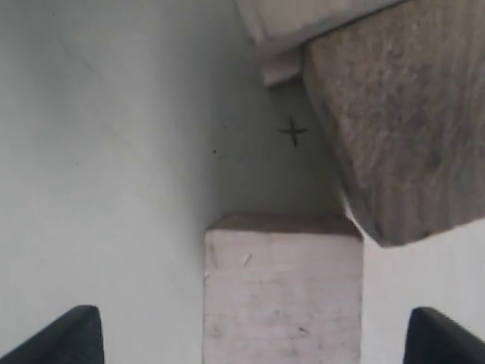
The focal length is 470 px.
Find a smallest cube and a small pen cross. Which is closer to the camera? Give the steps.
Smallest cube: pixel (283, 299), depth ≈ 11.9 cm
Small pen cross: pixel (292, 129), depth ≈ 15.4 cm
Depths: 11.9 < 15.4
Answer: smallest cube
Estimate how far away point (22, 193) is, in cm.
16.5
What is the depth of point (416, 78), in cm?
10.1
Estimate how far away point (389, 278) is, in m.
0.155
